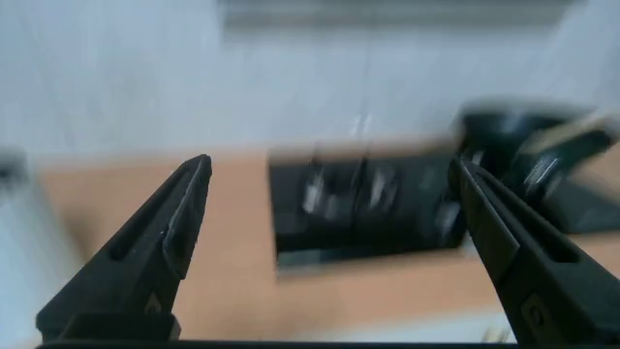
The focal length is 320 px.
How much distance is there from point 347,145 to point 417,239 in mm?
403

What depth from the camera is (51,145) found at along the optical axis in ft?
2.62

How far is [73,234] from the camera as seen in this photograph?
0.56m

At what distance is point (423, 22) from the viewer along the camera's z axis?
0.79 m

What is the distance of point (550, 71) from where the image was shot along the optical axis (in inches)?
36.04

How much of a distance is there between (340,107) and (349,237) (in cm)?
42.2

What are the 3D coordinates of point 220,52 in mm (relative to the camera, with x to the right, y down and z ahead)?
(-209, -284, 745)

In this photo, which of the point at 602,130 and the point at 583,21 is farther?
the point at 583,21

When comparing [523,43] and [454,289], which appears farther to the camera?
[523,43]

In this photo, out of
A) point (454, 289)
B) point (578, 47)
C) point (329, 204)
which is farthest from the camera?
point (578, 47)

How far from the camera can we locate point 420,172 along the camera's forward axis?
75.3 centimetres

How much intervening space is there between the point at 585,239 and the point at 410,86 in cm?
51.6

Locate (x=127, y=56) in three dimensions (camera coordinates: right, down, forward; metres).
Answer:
(-0.415, -0.266, 0.719)

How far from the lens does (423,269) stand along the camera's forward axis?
19.28 inches

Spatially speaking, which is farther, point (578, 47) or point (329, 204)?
point (578, 47)

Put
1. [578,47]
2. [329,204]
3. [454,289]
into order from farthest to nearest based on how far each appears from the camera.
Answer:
1. [578,47]
2. [329,204]
3. [454,289]

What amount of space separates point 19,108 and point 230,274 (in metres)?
0.69

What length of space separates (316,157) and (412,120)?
0.32 meters

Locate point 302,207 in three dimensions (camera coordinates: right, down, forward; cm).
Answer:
(-1.3, 6.8, 62.9)

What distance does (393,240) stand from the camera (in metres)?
0.55

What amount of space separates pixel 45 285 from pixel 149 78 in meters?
0.51

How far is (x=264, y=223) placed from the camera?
589 mm

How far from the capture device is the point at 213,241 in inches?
21.42
